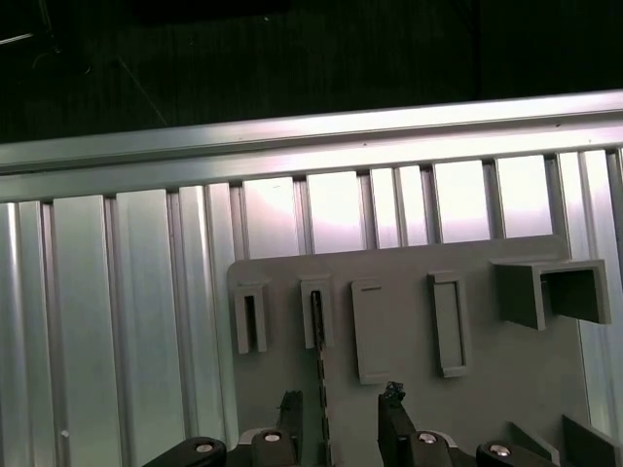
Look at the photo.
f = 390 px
What distance separates the point at (203, 393) from the camera?
a) 37.0 cm
b) 23.1 cm
c) 59.3 cm
d) 14.5 cm
b
is the point at (292, 393) behind the point at (308, 193) depth-wise
a) No
b) Yes
a
What's the distance to the point at (44, 274) from the camera position?
a) 55.8 cm
b) 86.4 cm
c) 23.3 cm
d) 36.1 cm
c
Work out whether the point at (339, 39) or the point at (566, 215) is the more distant one.
a) the point at (339, 39)
b) the point at (566, 215)
a
Where along the depth axis is the point at (110, 430), counting from the camera?
a) 23.0 cm
b) 12.2 cm
c) 6.5 cm
d) 3.4 cm
a
